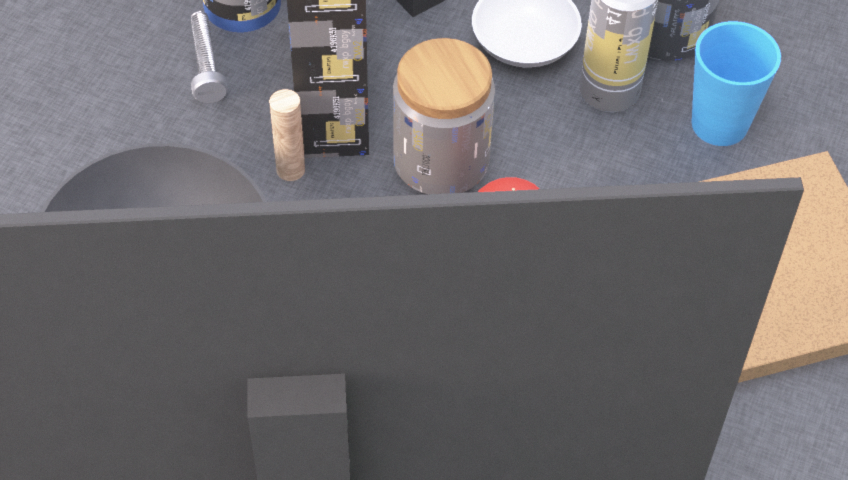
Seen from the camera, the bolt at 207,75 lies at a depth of 1.37 m.
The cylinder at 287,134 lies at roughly 1.29 m from the camera.
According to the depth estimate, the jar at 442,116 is 1.25 m from the camera.
